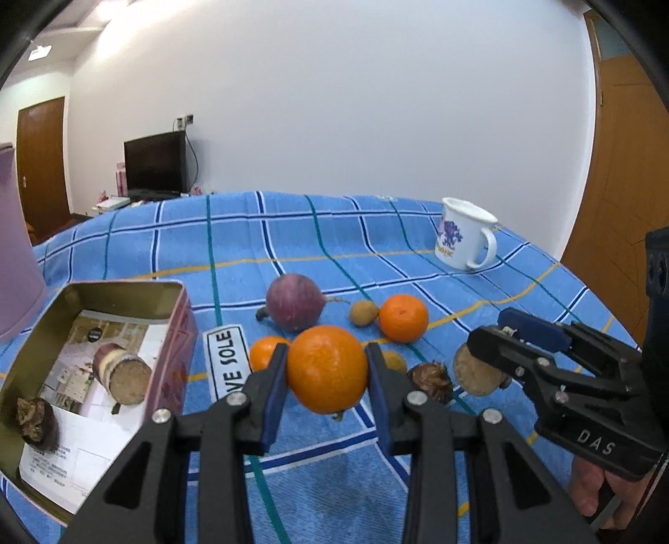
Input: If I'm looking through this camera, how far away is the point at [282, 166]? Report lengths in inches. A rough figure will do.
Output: 52 in or so.
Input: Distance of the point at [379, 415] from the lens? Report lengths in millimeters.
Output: 79 mm, roughly.
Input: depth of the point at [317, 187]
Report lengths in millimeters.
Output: About 1341 mm from the camera.
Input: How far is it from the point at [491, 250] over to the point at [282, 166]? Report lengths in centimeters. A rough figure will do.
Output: roughly 129 cm
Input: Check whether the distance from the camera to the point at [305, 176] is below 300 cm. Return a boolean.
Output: True
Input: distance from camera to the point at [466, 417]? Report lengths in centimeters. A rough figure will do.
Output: About 7 cm.
